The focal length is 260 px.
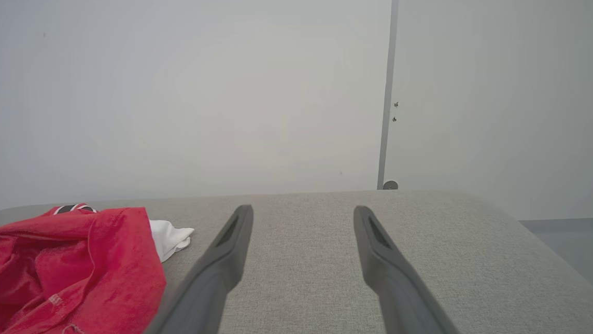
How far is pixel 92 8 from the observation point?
55.0 centimetres

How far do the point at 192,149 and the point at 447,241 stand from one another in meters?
0.585

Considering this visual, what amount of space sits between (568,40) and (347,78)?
543 millimetres

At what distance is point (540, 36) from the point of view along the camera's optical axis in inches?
23.04

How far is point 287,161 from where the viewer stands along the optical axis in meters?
0.661

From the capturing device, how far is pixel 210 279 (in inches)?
2.78

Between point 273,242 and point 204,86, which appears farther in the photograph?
point 204,86

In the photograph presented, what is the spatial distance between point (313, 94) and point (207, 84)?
0.241 meters

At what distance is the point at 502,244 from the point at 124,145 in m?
0.796

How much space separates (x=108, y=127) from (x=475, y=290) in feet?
2.590

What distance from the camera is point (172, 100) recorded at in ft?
2.009

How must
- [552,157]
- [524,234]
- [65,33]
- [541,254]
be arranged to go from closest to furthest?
[541,254]
[524,234]
[65,33]
[552,157]

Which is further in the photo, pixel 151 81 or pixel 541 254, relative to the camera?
pixel 151 81

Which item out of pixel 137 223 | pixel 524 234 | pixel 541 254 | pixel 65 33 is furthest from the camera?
pixel 65 33

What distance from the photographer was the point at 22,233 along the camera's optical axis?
0.706 feet

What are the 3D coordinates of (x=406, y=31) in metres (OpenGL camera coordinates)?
(0.249, 0.306, -0.594)

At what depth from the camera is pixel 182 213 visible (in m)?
0.428

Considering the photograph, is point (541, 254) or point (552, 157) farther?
point (552, 157)

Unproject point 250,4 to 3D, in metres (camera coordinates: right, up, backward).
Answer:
(-0.093, 0.329, -0.542)

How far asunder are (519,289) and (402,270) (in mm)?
288

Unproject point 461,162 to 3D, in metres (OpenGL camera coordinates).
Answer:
(0.461, 0.013, -0.703)

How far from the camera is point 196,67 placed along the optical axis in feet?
1.922

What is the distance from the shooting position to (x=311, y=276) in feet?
0.896
